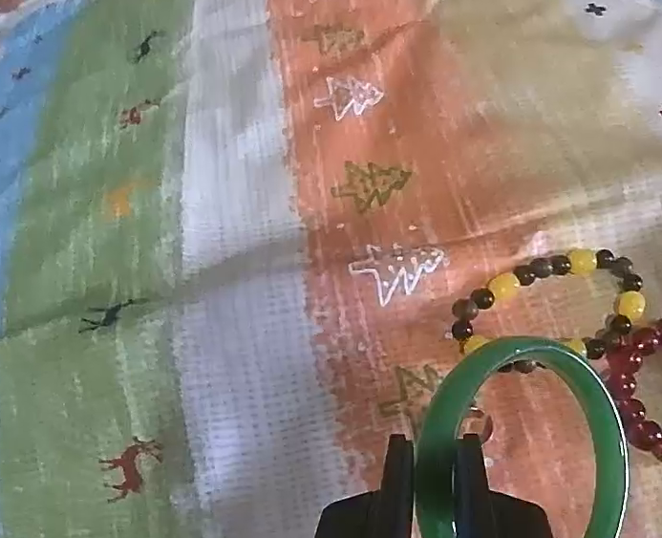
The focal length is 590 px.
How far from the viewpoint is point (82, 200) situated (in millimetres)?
339

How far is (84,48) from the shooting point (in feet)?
1.454

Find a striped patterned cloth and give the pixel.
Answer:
[250, 141]

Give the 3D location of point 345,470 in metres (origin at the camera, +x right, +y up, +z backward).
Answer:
(0.004, -0.080, -0.225)

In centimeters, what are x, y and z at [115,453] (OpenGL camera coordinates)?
(-10.2, -8.1, -24.8)

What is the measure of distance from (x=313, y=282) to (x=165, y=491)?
115mm

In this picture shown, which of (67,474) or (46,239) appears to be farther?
(46,239)

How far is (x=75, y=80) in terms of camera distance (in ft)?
1.370

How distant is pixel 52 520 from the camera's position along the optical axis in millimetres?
237

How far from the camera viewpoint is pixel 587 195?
0.897ft

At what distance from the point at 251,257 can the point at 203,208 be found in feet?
0.153

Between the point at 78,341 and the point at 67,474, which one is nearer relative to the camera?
the point at 67,474

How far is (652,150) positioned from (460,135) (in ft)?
0.358

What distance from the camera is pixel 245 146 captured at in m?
0.338

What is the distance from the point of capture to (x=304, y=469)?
0.229m

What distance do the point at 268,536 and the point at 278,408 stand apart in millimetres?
55

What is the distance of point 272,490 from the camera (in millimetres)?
227

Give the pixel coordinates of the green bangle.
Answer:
(599, 408)

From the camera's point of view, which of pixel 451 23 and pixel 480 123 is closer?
pixel 480 123
